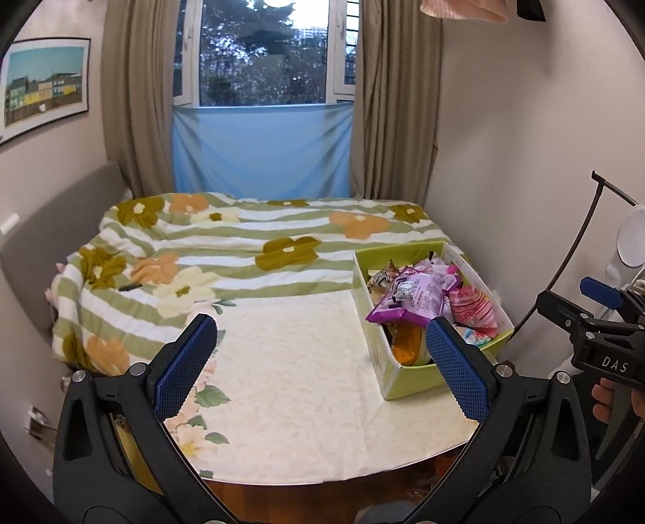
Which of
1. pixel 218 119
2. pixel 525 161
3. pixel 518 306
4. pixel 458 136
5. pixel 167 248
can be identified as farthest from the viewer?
pixel 218 119

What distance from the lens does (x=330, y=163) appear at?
1664 mm

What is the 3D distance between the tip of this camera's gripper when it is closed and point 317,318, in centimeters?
43.4

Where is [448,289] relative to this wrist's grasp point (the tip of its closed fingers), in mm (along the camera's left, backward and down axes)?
(-202, -227, 32)

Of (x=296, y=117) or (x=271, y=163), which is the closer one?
(x=296, y=117)

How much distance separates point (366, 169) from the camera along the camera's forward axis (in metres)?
1.542

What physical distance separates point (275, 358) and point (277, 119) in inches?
57.91

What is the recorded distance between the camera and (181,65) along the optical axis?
1.100m

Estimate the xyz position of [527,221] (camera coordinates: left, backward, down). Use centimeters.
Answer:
(-84.9, -77.2, -11.0)

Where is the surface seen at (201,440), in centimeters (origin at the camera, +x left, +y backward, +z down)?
(20.4, -28.6, 32.4)

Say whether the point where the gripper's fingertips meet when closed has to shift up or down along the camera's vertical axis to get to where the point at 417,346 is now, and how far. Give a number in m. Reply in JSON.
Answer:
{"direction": "down", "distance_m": 0.130}

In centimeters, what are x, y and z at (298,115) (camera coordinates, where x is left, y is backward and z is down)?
(15.9, -145.7, -86.8)

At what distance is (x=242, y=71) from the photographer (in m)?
1.251

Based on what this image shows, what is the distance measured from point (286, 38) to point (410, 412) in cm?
187.6

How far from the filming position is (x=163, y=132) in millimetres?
1197

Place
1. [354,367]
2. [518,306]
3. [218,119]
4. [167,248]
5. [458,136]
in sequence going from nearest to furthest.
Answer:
[354,367] < [518,306] < [167,248] < [458,136] < [218,119]

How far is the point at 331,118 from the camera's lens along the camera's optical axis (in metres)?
1.498

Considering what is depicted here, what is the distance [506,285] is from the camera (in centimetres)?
89.9

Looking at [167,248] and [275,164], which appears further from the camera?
[275,164]

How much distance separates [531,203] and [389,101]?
1034 millimetres

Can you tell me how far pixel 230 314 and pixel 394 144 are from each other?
1.480 m

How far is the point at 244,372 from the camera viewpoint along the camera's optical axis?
0.417m

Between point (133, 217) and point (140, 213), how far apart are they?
5.0cm

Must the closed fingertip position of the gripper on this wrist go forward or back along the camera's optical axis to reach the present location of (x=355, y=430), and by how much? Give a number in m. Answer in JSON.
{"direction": "forward", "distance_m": 0.199}

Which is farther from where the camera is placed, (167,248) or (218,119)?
(218,119)

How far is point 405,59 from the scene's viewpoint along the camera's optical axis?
1.179 m

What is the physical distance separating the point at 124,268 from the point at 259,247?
2.102 ft
